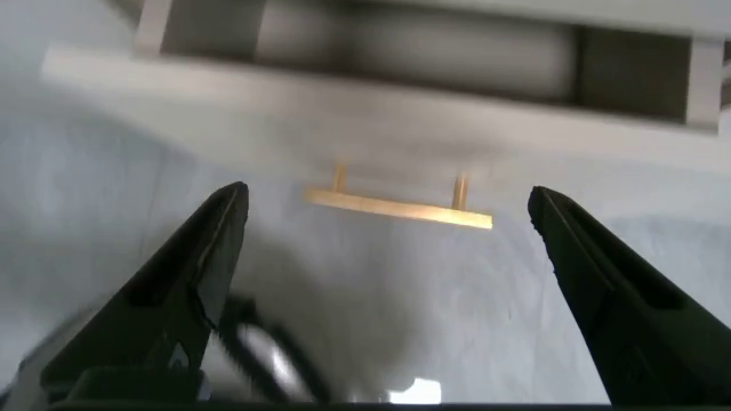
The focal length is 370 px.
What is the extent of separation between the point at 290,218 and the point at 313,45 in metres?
0.378

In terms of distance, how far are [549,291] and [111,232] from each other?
31.80 inches

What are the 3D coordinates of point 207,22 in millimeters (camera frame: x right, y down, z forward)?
(-107, -124, 252)

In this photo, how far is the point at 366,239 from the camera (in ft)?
2.218

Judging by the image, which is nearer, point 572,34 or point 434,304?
point 572,34

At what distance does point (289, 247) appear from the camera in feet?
2.248

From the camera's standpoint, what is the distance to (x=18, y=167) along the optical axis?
696mm

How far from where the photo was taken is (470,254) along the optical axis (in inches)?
26.15

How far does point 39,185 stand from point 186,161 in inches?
11.56

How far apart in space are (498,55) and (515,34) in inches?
0.92

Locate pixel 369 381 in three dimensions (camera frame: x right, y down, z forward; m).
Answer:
(0.009, 0.331, 0.692)

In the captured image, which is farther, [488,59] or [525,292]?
[525,292]

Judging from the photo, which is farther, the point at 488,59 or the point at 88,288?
the point at 88,288

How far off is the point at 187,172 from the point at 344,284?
34.8 centimetres

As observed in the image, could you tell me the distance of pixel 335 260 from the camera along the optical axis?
684mm

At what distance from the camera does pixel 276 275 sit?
698mm

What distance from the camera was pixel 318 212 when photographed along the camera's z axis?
2.216ft

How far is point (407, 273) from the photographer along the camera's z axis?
0.676 meters

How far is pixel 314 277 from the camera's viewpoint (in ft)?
2.269

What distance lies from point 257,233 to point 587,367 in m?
0.667

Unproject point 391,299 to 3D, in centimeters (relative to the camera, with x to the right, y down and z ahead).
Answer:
(4.9, 17.5, 68.4)
